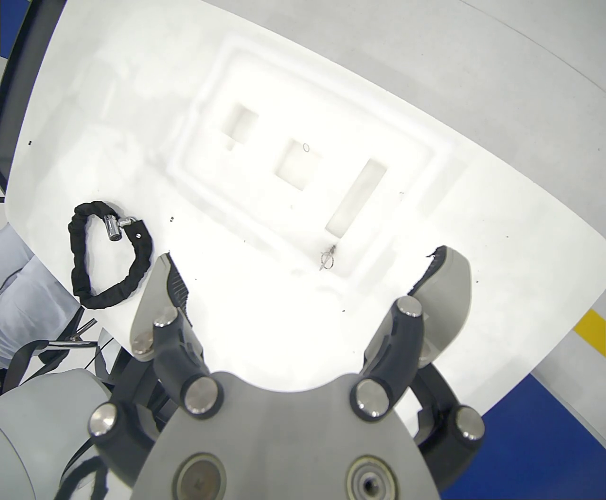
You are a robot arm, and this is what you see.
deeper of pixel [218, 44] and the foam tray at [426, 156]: pixel [218, 44]
